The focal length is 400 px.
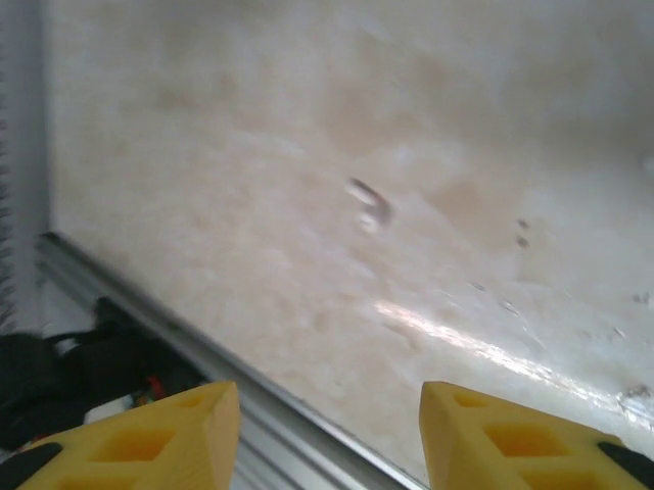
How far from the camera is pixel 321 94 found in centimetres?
24.5

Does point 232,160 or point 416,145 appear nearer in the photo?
point 416,145

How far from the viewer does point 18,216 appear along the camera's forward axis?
0.57 meters

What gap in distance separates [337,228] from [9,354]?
0.977 ft

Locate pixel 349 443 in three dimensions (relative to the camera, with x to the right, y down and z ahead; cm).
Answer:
(1.5, 12.9, 26.6)

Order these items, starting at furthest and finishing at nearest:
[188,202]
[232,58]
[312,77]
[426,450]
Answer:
[188,202]
[232,58]
[312,77]
[426,450]

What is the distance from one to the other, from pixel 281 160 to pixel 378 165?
7.6 cm

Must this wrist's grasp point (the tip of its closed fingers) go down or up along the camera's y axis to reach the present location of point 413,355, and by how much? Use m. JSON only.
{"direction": "down", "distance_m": 0.025}

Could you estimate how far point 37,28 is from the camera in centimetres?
52.7

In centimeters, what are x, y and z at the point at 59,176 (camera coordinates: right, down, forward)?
(-34.8, -9.6, 51.8)

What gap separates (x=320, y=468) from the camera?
0.29m

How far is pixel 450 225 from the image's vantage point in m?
0.21

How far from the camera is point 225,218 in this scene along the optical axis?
31.8cm

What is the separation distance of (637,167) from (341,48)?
0.526ft

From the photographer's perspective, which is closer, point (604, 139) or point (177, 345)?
point (604, 139)

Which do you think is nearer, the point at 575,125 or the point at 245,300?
the point at 575,125

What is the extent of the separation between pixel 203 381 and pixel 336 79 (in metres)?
0.28

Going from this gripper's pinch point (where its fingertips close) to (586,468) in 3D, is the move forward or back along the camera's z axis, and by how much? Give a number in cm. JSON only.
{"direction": "back", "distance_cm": 3.5}

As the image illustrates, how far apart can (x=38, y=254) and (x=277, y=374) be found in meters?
0.51

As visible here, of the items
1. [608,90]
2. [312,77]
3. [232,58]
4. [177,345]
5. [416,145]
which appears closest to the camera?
[608,90]

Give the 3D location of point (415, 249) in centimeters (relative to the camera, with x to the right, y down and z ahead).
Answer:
(4.8, 0.0, 21.9)

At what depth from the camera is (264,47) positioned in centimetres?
26.9

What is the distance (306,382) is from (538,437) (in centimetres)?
22.9

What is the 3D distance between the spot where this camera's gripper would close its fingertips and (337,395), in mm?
186

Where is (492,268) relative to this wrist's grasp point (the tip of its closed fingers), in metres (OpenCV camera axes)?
(0.080, -0.026, 0.102)

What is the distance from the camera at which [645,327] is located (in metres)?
0.16

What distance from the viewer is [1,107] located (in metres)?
0.52
